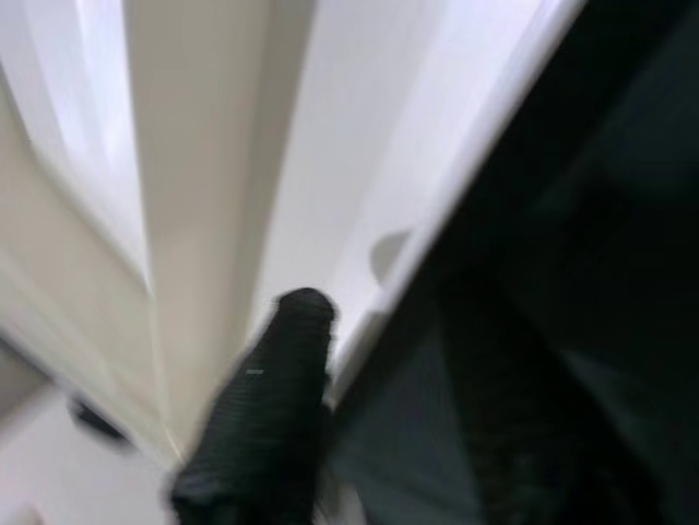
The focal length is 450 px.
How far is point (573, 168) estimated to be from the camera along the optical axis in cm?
8.2

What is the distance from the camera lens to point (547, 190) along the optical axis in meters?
0.085

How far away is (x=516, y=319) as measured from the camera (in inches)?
3.03

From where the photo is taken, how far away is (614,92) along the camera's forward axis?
0.075 m

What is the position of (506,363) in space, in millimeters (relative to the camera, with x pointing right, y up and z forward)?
(23, -16, 68)

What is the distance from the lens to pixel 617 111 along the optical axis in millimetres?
75

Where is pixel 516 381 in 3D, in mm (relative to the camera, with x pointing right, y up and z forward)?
(24, -18, 65)

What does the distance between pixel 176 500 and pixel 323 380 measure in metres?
0.027

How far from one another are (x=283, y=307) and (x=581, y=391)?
0.052 meters

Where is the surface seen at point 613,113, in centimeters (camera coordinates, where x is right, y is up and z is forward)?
(4.5, 2.5, 7.6)

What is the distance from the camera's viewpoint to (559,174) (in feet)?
0.275

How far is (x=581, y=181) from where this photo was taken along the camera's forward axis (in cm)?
8.3

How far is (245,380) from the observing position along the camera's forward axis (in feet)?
0.211

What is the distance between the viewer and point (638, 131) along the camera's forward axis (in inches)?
2.97
